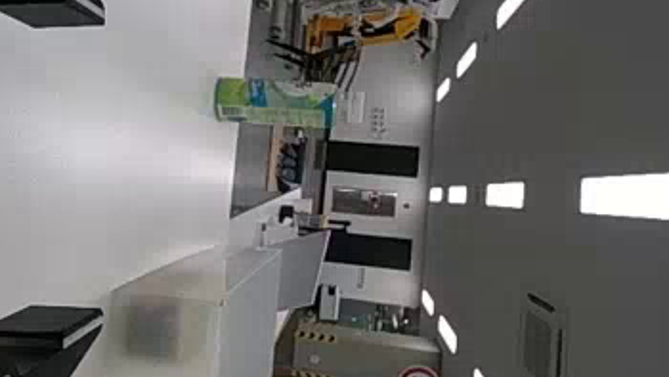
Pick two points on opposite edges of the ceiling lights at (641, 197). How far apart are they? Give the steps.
Physical size ≈ 25.7 cm
Edges: (641, 175), (641, 217)
Apparent size = 217 - 175 = 42 px
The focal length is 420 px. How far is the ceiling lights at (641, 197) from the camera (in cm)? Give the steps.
Distance from the camera = focal length * physical size / apparent size = 420 * 25.7 / 42 = 257.0 cm
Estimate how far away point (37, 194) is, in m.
0.24
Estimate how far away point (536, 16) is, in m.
4.55
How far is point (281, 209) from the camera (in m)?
1.57
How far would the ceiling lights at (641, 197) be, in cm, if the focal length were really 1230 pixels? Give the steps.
Distance from the camera = focal length * physical size / apparent size = 1230 * 25.7 / 42 = 752.6 cm
